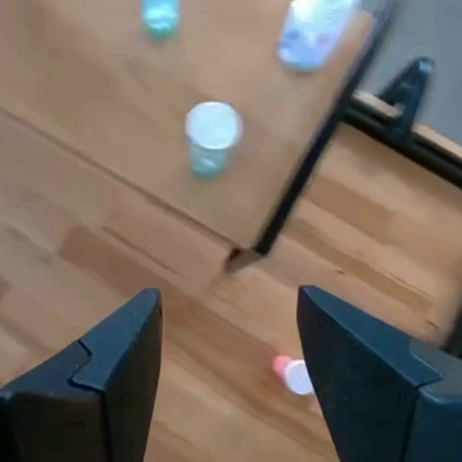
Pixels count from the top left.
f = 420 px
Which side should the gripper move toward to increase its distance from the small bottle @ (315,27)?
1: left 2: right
1
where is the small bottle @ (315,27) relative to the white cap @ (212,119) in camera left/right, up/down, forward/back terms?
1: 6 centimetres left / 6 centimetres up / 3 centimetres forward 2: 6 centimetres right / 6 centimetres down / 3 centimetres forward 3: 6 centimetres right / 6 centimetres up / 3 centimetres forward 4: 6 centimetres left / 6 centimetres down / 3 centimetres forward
3
